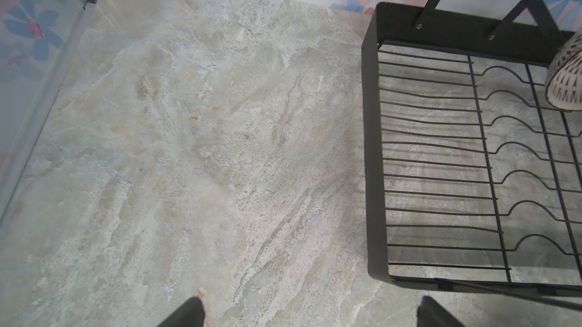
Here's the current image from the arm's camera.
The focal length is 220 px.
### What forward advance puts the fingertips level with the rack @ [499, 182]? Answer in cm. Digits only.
18.4

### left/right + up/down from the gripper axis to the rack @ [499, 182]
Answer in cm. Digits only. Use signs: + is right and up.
23.7, -4.0

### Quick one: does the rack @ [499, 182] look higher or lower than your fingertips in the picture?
higher

